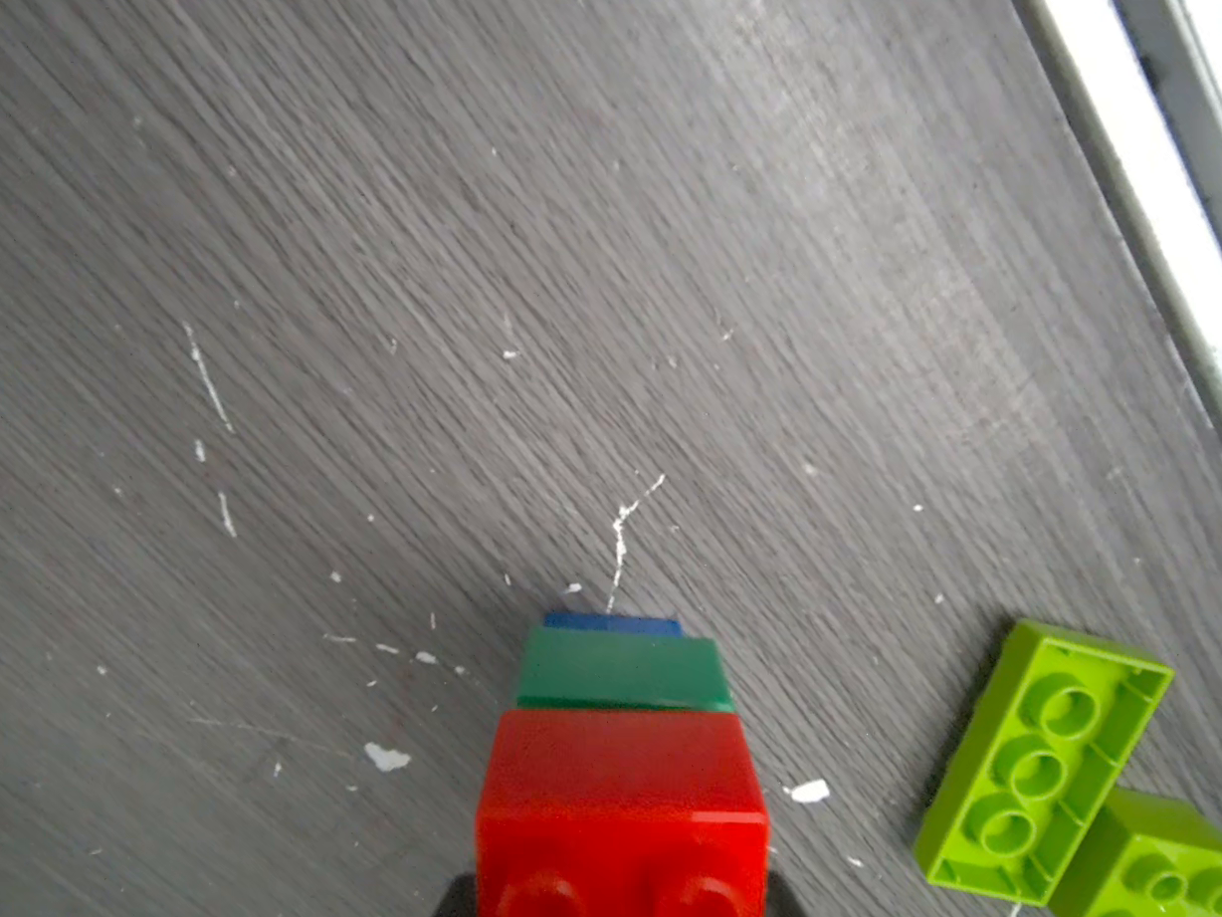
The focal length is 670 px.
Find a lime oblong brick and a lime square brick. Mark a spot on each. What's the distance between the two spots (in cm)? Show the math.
Lime oblong brick: pixel (1075, 690), depth ≈ 15.3 cm
Lime square brick: pixel (1154, 880), depth ≈ 15.1 cm
Gap across the image ≈ 4.3 cm
Depth gap = 15.3 − 15.1 = 0.2 cm
Total distance = √(gap across the image² + depth gap²) = √(4.3² + 0.2²) = 4.3 cm
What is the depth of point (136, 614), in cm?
15.3
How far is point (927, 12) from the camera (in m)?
0.12
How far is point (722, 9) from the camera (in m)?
0.12
